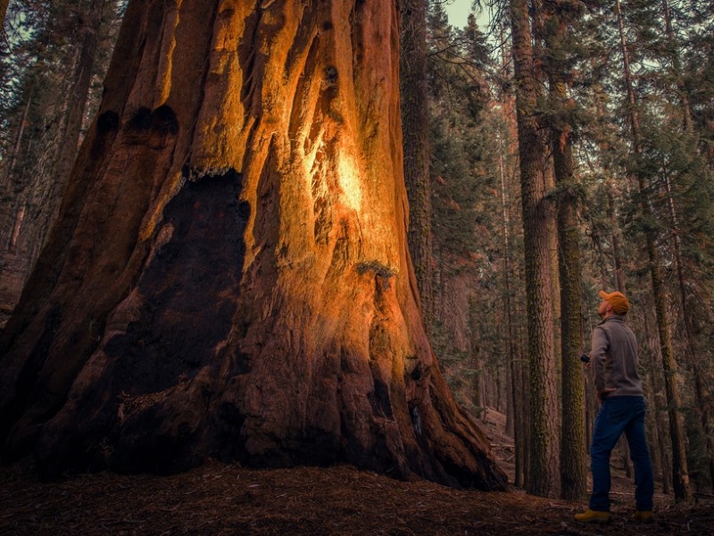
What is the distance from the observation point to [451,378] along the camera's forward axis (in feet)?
46.9

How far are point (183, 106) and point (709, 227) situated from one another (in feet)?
46.1

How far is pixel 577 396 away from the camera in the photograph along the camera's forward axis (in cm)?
1028

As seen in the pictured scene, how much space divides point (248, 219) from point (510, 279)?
1892 centimetres

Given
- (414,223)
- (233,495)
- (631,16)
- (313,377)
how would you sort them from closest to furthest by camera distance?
(233,495) → (313,377) → (414,223) → (631,16)

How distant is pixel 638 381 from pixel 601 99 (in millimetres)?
9515

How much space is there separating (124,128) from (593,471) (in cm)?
594

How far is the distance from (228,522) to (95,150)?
194 inches

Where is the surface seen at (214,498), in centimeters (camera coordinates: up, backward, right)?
(-158, -328, -98)

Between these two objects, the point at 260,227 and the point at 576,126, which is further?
the point at 576,126

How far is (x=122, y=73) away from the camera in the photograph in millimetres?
6176

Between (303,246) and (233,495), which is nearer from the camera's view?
(233,495)

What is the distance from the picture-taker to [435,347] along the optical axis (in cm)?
1249

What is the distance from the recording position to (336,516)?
313 centimetres

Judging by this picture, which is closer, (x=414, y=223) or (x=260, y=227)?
(x=260, y=227)

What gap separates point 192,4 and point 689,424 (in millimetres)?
22258

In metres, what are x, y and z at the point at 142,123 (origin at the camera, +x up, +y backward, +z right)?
(1.67, -5.52, -2.49)

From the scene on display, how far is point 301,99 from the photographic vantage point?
17.8 feet

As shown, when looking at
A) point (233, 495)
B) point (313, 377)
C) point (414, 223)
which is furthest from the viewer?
point (414, 223)

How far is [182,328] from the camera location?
14.8 ft

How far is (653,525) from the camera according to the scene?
3713mm

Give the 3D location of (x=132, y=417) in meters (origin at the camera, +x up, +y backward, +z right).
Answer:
(-1.23, -3.91, -1.84)

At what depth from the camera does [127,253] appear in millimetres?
5074
